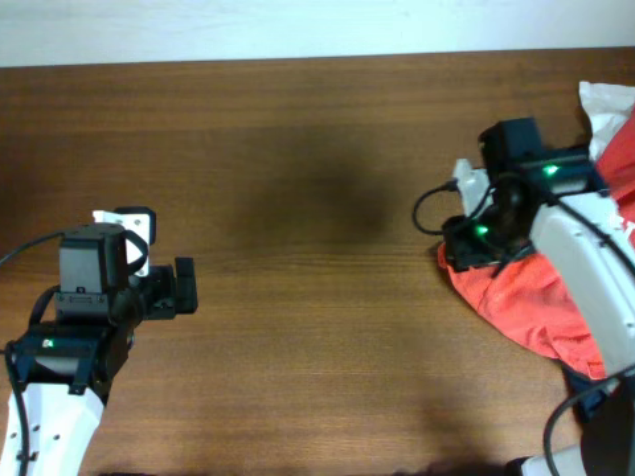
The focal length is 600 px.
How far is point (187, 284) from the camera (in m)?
0.704
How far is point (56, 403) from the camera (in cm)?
48.6
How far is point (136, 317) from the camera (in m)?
0.636
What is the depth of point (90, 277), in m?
0.554
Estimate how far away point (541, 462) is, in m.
0.646
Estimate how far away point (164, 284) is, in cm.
68.4
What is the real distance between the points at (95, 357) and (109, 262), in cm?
10.0
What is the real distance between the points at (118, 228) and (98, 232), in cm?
2.2
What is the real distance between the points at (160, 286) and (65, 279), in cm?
14.2
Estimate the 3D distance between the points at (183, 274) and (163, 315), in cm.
5.2
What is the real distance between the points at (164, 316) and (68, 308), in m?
0.146
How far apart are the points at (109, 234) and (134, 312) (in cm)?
10.1
